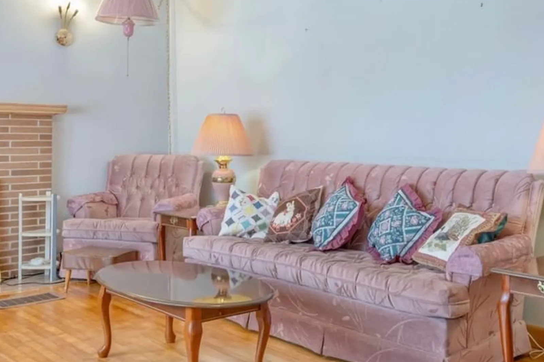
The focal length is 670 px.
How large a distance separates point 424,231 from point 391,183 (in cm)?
60

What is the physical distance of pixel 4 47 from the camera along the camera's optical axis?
5246 mm

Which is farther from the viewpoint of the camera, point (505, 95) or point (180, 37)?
point (180, 37)

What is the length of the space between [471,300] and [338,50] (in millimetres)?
2153

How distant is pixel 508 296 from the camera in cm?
273

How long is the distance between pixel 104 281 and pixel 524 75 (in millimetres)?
2321

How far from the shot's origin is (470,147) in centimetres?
367

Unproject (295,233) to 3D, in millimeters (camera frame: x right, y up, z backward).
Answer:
(148, -290, -3844)

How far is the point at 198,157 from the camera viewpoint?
5.50 metres

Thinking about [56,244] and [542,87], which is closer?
[542,87]

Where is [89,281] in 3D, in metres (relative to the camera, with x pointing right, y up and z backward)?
(-1.30, -0.71, -5.10)

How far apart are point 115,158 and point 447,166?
119 inches

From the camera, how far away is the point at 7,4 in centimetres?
524

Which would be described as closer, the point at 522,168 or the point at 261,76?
the point at 522,168

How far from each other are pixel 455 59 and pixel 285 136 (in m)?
1.57

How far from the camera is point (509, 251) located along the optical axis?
291 centimetres

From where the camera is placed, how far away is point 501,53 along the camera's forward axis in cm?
348

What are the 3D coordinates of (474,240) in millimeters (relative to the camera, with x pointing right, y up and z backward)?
(909, -260, -2959)

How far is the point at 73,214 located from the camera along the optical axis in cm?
530

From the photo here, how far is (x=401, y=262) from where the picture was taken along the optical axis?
3.26 metres

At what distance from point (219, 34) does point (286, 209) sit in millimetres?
2129
